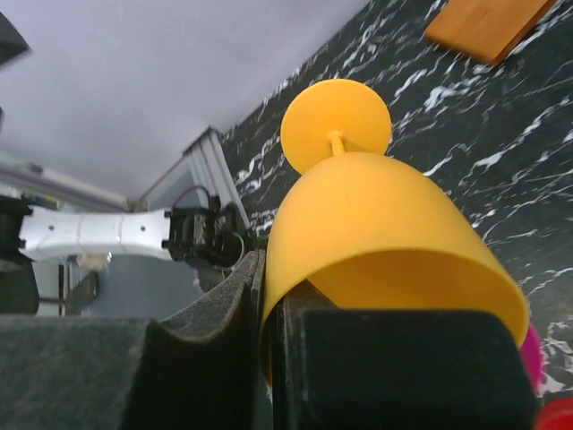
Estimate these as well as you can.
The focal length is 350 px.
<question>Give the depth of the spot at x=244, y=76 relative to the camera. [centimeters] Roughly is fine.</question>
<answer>Looks like 70 centimeters.</answer>
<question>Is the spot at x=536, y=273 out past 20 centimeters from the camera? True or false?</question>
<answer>true</answer>
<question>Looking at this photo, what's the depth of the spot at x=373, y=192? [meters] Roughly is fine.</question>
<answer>Approximately 0.11 meters.</answer>
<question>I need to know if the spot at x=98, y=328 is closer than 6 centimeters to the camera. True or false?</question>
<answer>true</answer>
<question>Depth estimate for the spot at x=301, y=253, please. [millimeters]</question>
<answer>About 97 millimeters.</answer>
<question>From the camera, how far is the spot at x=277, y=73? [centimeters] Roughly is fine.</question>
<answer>Approximately 70 centimeters.</answer>
